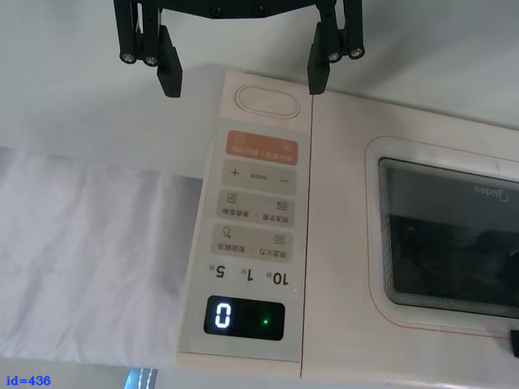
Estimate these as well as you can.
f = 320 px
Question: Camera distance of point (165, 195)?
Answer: 615 millimetres

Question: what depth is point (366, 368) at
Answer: 213 millimetres

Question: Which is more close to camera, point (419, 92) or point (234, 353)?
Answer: Point (234, 353)

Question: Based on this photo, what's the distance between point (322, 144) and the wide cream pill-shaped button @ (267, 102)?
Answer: 61 millimetres

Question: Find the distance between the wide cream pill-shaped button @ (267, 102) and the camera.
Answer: 281 millimetres

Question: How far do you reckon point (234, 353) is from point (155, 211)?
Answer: 440 millimetres

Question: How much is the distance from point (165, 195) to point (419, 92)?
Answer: 469 millimetres

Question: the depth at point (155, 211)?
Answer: 600 millimetres

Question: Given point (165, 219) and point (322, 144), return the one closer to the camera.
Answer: Point (322, 144)

